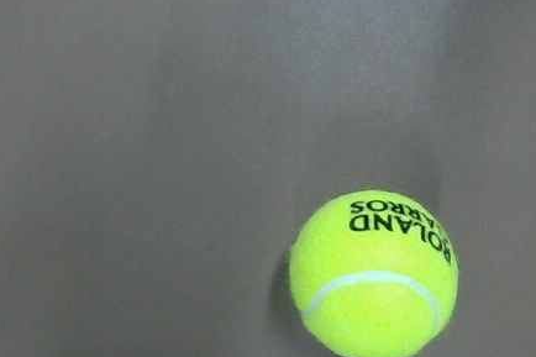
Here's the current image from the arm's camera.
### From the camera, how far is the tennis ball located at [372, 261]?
roughly 0.220m

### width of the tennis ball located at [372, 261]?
roughly 0.068m

